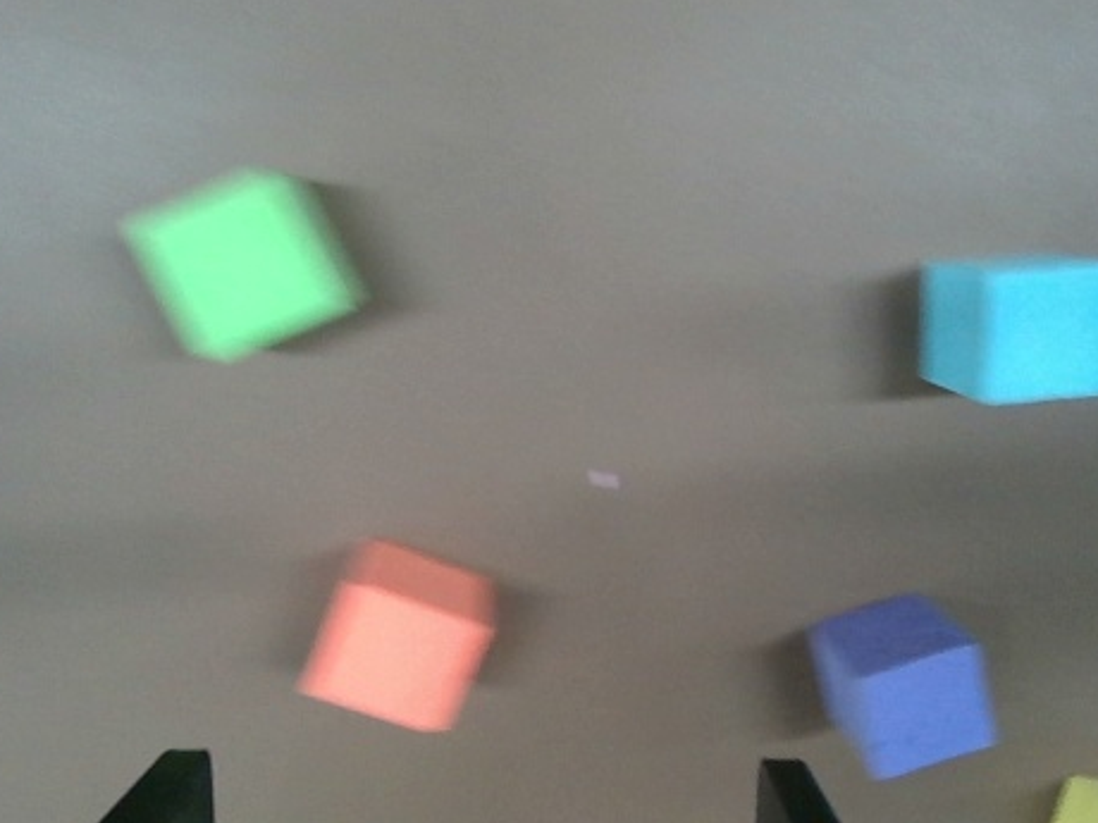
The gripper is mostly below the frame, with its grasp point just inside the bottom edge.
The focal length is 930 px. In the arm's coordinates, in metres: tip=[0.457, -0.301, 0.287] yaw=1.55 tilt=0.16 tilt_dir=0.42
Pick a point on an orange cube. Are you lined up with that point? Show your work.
Orange cube: at (397, 635)
Where the gripper would land: (480, 440)
Offset right in the image ≈ -0.040 m
Offset up in the image ≈ -0.077 m
Image right, in the arm's axes = (cos(yaw), sin(yaw)) = (cos(1.55), sin(1.55)) = (0.021, 1.000)
Image up, in the arm's axes = (-sin(yaw), cos(yaw)) = (-1.000, 0.021)
Move = offset right × image right + offset up × image up = -0.040 × (0.021, 1.000) + (-0.077) × (-1.000, 0.021) = (0.076, -0.042) m
Goal = tip + move = (0.457, -0.301) + (0.076, -0.042) = (0.533, -0.343) m
Distance to move = √(0.076² + (-0.042)²) = 0.087 m
Lined up (within 0.02 m)? 0.087 ≥ 0.02, so no
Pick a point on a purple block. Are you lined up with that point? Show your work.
Purple block: at (901, 685)
Where the gripper would land: (480, 440)
Offset right in the image ≈ 0.195 m
Offset up in the image ≈ -0.114 m
Image right, in the arm's axes = (cos(yaw), sin(yaw)) = (cos(1.55), sin(1.55)) = (0.021, 1.000)
Image up, in the arm's axes = (-sin(yaw), cos(yaw)) = (-1.000, 0.021)
Move = offset right × image right + offset up × image up = 0.195 × (0.021, 1.000) + (-0.114) × (-1.000, 0.021) = (0.118, 0.193) m
Goal = tip + move = (0.457, -0.301) + (0.118, 0.193) = (0.575, -0.108) m
Distance to move = √(0.118² + 0.193²) = 0.226 m
Lined up (within 0.02 m)? 0.226 ≥ 0.02, so no
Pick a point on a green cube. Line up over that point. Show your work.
Green cube: at (244, 263)
Where the gripper would land: (480, 440)
Offset right in the image ≈ -0.091 m
Offset up in the image ≈ 0.088 m
Image right, in the arm's axes = (cos(yaw), sin(yaw)) = (cos(1.55), sin(1.55)) = (0.021, 1.000)
Image up, in the arm's axes = (-sin(yaw), cos(yaw)) = (-1.000, 0.021)
Move = offset right × image right + offset up × image up = -0.091 × (0.021, 1.000) + 0.088 × (-1.000, 0.021) = (-0.090, -0.089) m
Goal = tip + move = (0.457, -0.301) + (-0.090, -0.089) = (0.367, -0.390) m
Distance to move = √((-0.090)² + (-0.089)²) = 0.127 m
Already lined up (within 0.02 m)? 0.127 ≥ 0.02, so no
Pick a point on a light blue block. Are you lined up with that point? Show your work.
Light blue block: at (1022, 328)
Where the gripper would land: (480, 440)
Offset right in the image ≈ 0.233 m
Offset up in the image ≈ 0.056 m
Image right, in the arm's axes = (cos(yaw), sin(yaw)) = (cos(1.55), sin(1.55)) = (0.021, 1.000)
Image up, in the arm's axes = (-sin(yaw), cos(yaw)) = (-1.000, 0.021)
Move = offset right × image right + offset up × image up = 0.233 × (0.021, 1.000) + 0.056 × (-1.000, 0.021) = (-0.051, 0.234) m
Goal = tip + move = (0.457, -0.301) + (-0.051, 0.234) = (0.406, -0.067) m
Distance to move = √((-0.051)² + 0.234²) = 0.239 m
Lined up (within 0.02 m)? 0.239 ≥ 0.02, so no
